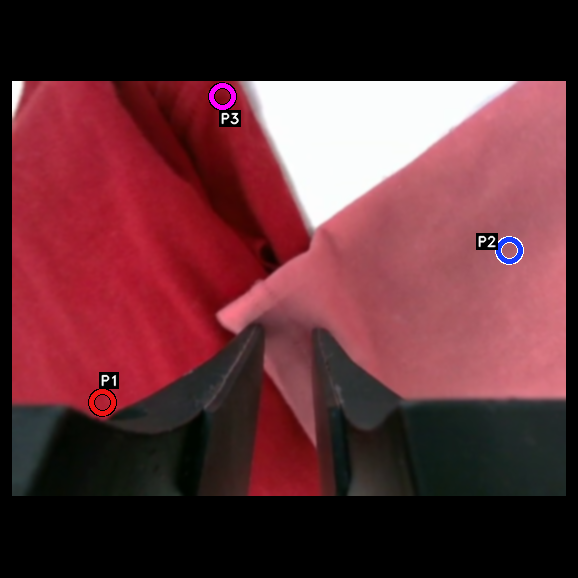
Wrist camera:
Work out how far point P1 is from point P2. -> About 18.1 centimetres, straight-line.
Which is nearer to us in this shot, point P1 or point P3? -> Point P3 is nearer the lens.
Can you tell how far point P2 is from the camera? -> Its depth is about 13.8 centimetres.
